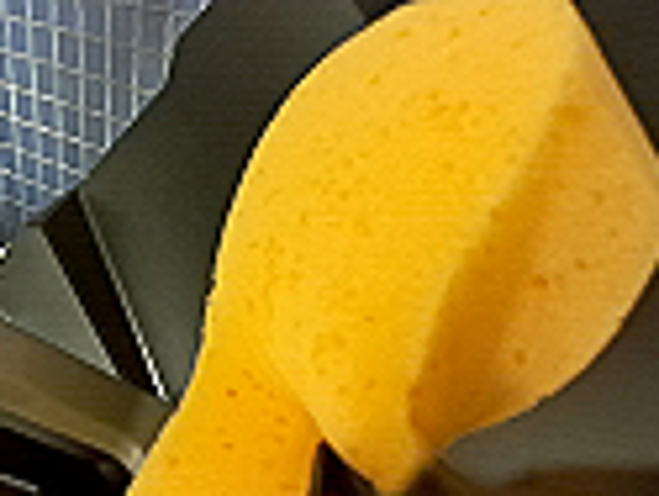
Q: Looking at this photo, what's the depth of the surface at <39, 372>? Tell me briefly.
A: I'd say 19.3 cm.
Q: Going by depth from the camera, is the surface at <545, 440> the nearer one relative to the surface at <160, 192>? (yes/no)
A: yes
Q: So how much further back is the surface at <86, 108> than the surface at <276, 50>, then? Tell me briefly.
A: Just about 42.6 cm.
